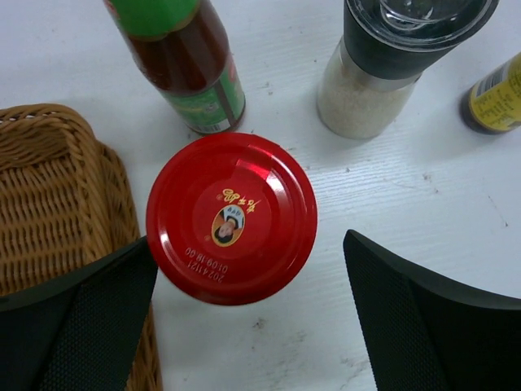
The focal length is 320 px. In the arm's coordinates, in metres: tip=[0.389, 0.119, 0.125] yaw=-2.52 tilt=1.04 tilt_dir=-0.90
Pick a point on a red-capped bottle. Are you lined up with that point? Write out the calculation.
Red-capped bottle: at (231, 216)
Where the gripper would land if it went straight down: (251, 239)
Error right in the picture: about -0.003 m
Error up in the picture: about 0.008 m
Picture right, in the arm's axes = (cos(yaw), sin(yaw)) = (cos(-2.52), sin(-2.52)) = (-0.813, -0.582)
Picture up, in the arm's axes = (-sin(yaw), cos(yaw)) = (0.582, -0.813)
Move = error right * picture right + error up * picture up = -0.003 * (-0.813, -0.582) + 0.008 * (0.582, -0.813) = (0.007, -0.005) m
New position = tip + move = (0.389, 0.119) + (0.007, -0.005) = (0.396, 0.114) m
Length of the move = sqrt(0.007^2 + (-0.005)^2) = 0.009 m
Lined up (within 0.02 m)? 0.009 < 0.02, so yes
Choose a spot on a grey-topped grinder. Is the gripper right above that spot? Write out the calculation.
Grey-topped grinder: at (383, 73)
Where the gripper would land if it went straight down: (251, 239)
Error right in the picture: about 0.066 m
Error up in the picture: about 0.080 m
Picture right, in the arm's axes = (cos(yaw), sin(yaw)) = (cos(-2.52), sin(-2.52)) = (-0.813, -0.582)
Picture up, in the arm's axes = (-sin(yaw), cos(yaw)) = (0.582, -0.813)
Move = error right * picture right + error up * picture up = 0.066 * (-0.813, -0.582) + 0.080 * (0.582, -0.813) = (-0.007, -0.103) m
New position = tip + move = (0.389, 0.119) + (-0.007, -0.103) = (0.382, 0.016) m
Length of the move = sqrt((-0.007)^2 + (-0.103)^2) = 0.103 m
Lined up (within 0.02 m)? 0.103 >= 0.02, so no
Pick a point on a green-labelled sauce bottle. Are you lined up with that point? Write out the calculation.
Green-labelled sauce bottle: at (191, 66)
Where the gripper would land if it went straight down: (251, 239)
Error right in the picture: about -0.029 m
Error up in the picture: about 0.087 m
Picture right, in the arm's axes = (cos(yaw), sin(yaw)) = (cos(-2.52), sin(-2.52)) = (-0.813, -0.582)
Picture up, in the arm's axes = (-sin(yaw), cos(yaw)) = (0.582, -0.813)
Move = error right * picture right + error up * picture up = -0.029 * (-0.813, -0.582) + 0.087 * (0.582, -0.813) = (0.074, -0.054) m
New position = tip + move = (0.389, 0.119) + (0.074, -0.054) = (0.463, 0.065) m
Length of the move = sqrt(0.074^2 + (-0.054)^2) = 0.092 m
Lined up (within 0.02 m)? 0.092 >= 0.02, so no
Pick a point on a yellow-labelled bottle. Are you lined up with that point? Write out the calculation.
Yellow-labelled bottle: at (496, 102)
Where the gripper would land if it went straight down: (251, 239)
Error right in the picture: about 0.158 m
Error up in the picture: about 0.091 m
Picture right, in the arm's axes = (cos(yaw), sin(yaw)) = (cos(-2.52), sin(-2.52)) = (-0.813, -0.582)
Picture up, in the arm's axes = (-sin(yaw), cos(yaw)) = (0.582, -0.813)
Move = error right * picture right + error up * picture up = 0.158 * (-0.813, -0.582) + 0.091 * (0.582, -0.813) = (-0.075, -0.166) m
New position = tip + move = (0.389, 0.119) + (-0.075, -0.166) = (0.314, -0.047) m
Length of the move = sqrt((-0.075)^2 + (-0.166)^2) = 0.182 m
Lined up (within 0.02 m)? 0.182 >= 0.02, so no
